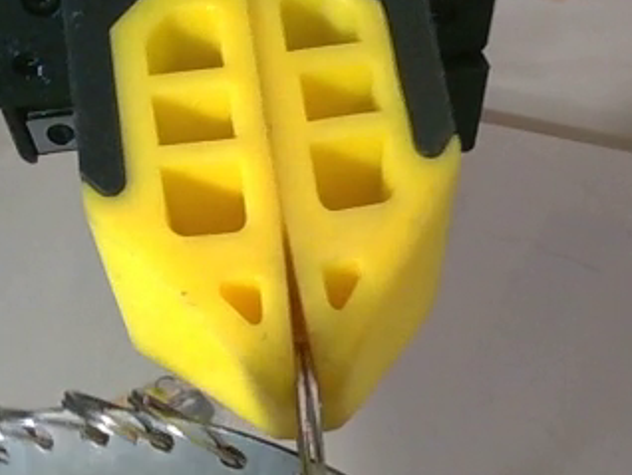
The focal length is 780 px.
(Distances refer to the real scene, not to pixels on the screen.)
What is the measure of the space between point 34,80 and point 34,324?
294mm

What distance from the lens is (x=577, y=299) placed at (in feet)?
1.878

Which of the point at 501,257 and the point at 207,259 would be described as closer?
the point at 207,259

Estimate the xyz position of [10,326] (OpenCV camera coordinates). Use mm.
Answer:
(-161, 47, 407)

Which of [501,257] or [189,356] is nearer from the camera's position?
[189,356]

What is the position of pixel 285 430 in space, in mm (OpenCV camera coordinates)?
(-4, 24, 98)

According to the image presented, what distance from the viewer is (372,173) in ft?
0.352

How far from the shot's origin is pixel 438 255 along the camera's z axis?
10.8 cm

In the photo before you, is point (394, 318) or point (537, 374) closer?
point (394, 318)

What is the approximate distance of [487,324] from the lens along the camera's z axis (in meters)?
0.519

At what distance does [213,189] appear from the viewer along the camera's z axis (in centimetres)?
10.4

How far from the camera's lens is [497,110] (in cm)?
81.0

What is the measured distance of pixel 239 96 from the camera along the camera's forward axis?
105mm

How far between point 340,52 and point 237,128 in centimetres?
1.8

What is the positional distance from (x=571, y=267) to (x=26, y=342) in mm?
400

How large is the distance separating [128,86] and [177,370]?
39 mm

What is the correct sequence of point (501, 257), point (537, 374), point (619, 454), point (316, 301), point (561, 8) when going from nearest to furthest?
1. point (316, 301)
2. point (619, 454)
3. point (537, 374)
4. point (501, 257)
5. point (561, 8)

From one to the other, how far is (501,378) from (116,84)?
41.7cm

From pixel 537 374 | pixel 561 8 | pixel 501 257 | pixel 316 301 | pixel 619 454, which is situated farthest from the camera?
pixel 561 8

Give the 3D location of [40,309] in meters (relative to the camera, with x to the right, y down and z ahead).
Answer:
(-0.151, 0.039, 0.422)

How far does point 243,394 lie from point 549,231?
1.876ft

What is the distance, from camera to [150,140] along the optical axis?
0.335ft

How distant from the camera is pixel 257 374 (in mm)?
94
